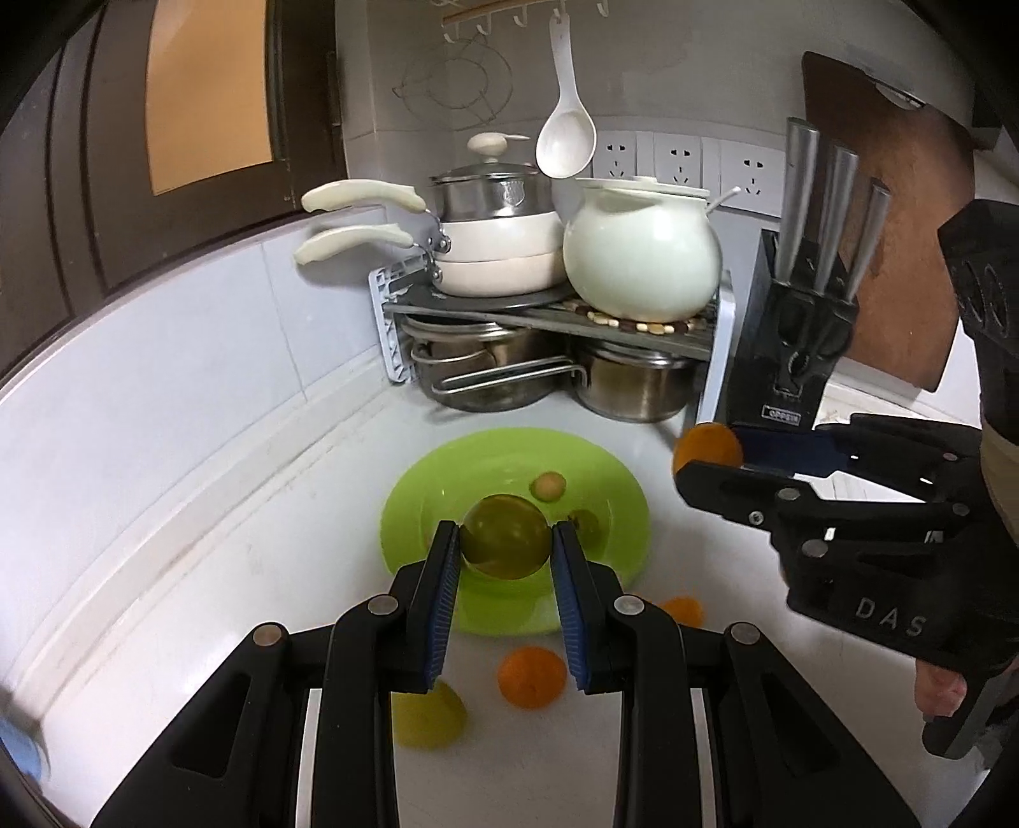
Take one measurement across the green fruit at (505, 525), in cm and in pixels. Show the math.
Real span ~ 2.7 cm
Edges: (505, 494), (505, 580)
Apparent span = 580 - 494 = 86 px
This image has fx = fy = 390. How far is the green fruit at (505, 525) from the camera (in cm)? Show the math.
Depth = focal length * real span / apparent span = 390 * 2.7 / 86 = 12.2 cm
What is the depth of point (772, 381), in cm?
30.5
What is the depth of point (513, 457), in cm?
38.4
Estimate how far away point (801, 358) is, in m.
0.27
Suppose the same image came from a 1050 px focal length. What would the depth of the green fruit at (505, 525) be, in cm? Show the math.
Depth = focal length * real span / apparent span = 1050 * 2.7 / 86 = 33.0 cm
